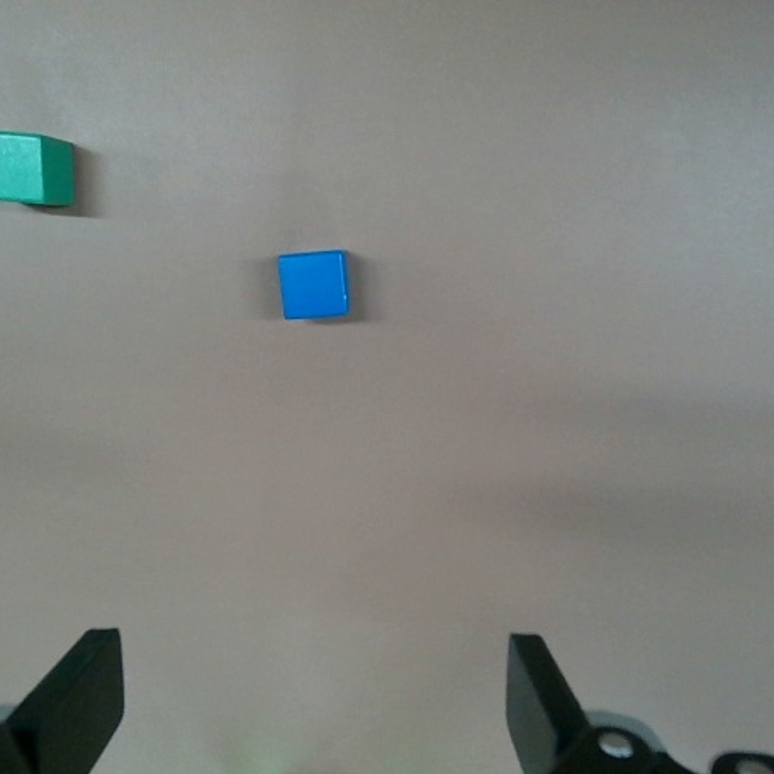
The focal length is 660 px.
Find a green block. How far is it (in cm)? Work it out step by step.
Location: (28, 168)
Opposite edges: (23, 202), (29, 132)
Span in the image = √((29 − 23)² + (202 − 132)²) = 70 px
Physical span ≈ 5.0 cm
Distance = focal length × physical span ÷ span in the image = 660 × 5.0 ÷ 70 = 47.1 cm
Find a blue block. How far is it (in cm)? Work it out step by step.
Location: (314, 284)
Opposite edges: (280, 288), (346, 282)
Span in the image = √((346 − 280)² + (288 − 282)²) = 66 px
Physical span ≈ 5.1 cm
Distance = focal length × physical span ÷ span in the image = 660 × 5.1 ÷ 66 = 51.0 cm
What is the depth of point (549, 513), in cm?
59.5
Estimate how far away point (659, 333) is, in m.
0.549
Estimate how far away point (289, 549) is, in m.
0.613
